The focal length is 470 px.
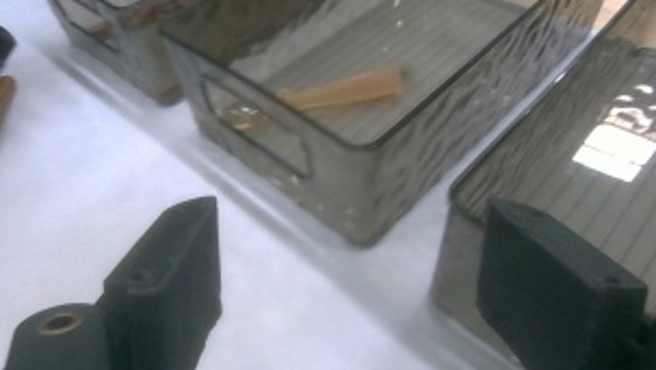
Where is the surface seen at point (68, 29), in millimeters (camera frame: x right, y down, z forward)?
(-210, -126, 373)

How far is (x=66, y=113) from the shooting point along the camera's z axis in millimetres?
335

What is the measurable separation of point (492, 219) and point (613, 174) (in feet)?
0.704

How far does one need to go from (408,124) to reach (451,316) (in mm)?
91

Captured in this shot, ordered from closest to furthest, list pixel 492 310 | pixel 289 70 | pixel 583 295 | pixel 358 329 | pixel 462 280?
pixel 583 295 < pixel 492 310 < pixel 462 280 < pixel 358 329 < pixel 289 70

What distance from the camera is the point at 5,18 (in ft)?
1.406

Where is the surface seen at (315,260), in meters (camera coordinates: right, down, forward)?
(-0.007, 0.040, 0.245)

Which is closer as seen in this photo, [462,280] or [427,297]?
[462,280]

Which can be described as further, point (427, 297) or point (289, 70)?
point (289, 70)

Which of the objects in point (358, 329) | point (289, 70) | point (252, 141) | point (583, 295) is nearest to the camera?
point (583, 295)

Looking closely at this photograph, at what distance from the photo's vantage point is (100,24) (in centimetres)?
32.0

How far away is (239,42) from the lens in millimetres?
305

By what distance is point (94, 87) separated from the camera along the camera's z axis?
352 millimetres

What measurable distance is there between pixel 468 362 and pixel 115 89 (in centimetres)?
30.3

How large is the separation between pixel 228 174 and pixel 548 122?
177 millimetres

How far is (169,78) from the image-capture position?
32.2 cm

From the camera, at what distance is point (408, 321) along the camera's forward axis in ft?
0.725

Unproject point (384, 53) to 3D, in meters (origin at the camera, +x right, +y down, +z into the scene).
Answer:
(0.041, -0.097, 0.352)

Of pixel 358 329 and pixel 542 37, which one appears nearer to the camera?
pixel 358 329

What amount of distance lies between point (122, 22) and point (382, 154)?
19.0 centimetres

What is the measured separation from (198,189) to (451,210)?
165 millimetres

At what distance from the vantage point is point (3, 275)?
0.816 ft

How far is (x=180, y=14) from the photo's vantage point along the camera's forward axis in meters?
0.265
